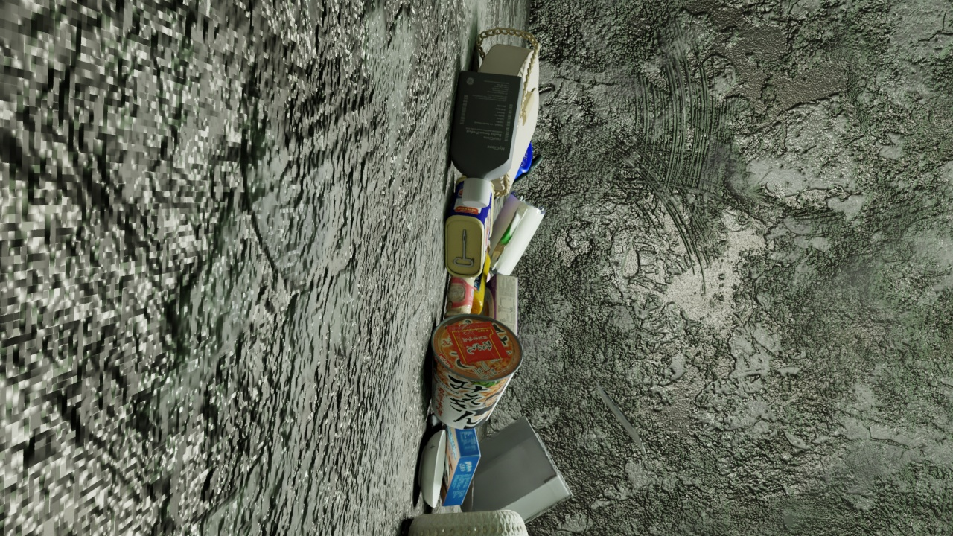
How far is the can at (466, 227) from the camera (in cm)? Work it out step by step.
Edges: (473, 178), (461, 277)
True size ≈ 14.1 cm
Apparent size = √((473 − 461)² + (277 − 178)²) = 100 px
Focal length ≈ 680 px
Distance = focal length × true size / apparent size = 680 × 14.1 / 100 = 95.9 cm
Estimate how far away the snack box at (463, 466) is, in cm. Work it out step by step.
Edges: (464, 429), (458, 505)
True size ≈ 11.3 cm
Apparent size = √((464 − 458)² + (505 − 429)²) = 76 px
Distance = focal length × true size / apparent size = 680 × 11.3 / 76 = 101.1 cm
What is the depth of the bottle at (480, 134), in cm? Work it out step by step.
Edges: (491, 73), (475, 184)
True size ≈ 14.7 cm
Apparent size = √((491 − 475)² + (184 − 73)²) = 112 px
Distance = focal length × true size / apparent size = 680 × 14.7 / 112 = 89.2 cm
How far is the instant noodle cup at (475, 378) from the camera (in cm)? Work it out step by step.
Edges: (474, 314), (474, 427)
True size ≈ 15.5 cm
Apparent size = 427 − 314 = 113 px
Distance = focal length × true size / apparent size = 680 × 15.5 / 113 = 93.3 cm
